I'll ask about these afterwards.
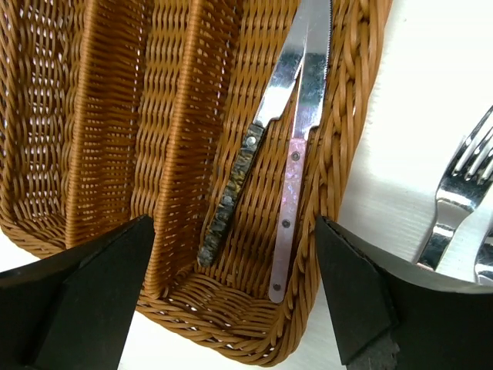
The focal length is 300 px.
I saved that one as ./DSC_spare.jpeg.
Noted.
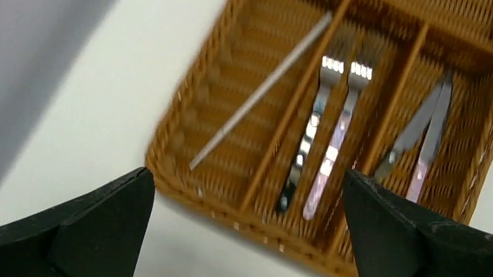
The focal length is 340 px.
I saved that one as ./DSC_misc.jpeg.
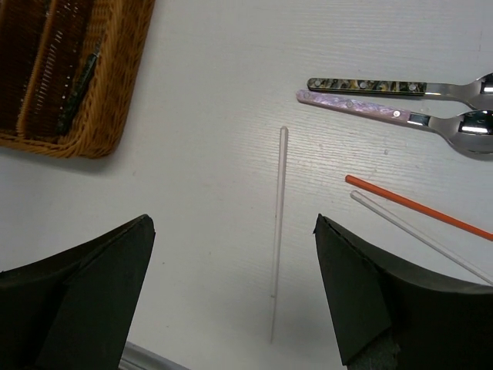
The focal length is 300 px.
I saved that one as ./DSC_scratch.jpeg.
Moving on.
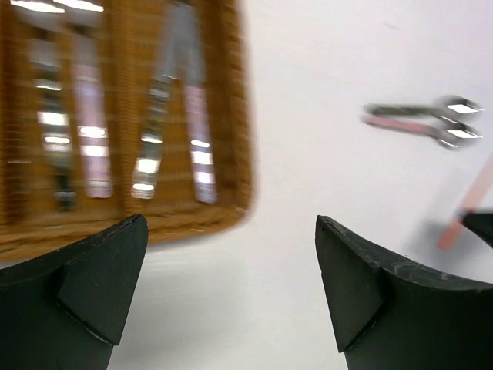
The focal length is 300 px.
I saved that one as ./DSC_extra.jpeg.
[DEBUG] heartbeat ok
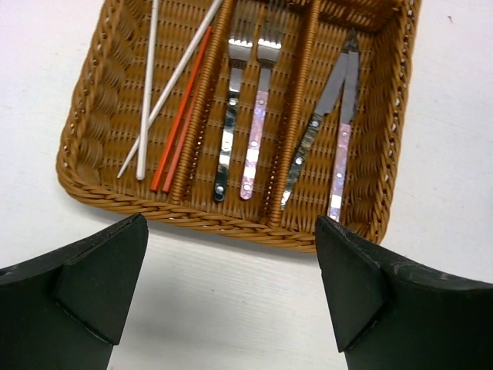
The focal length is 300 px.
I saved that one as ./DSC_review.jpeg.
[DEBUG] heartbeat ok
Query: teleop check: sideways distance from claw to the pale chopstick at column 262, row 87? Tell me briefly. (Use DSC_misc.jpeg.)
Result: 0.8 centimeters to the right, roughly.
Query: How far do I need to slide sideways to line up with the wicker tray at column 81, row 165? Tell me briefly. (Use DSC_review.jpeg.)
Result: 13.3 centimeters to the left or so.
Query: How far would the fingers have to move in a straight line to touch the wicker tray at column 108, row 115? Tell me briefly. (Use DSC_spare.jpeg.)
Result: Around 15.3 centimeters to the wicker tray at column 108, row 115.
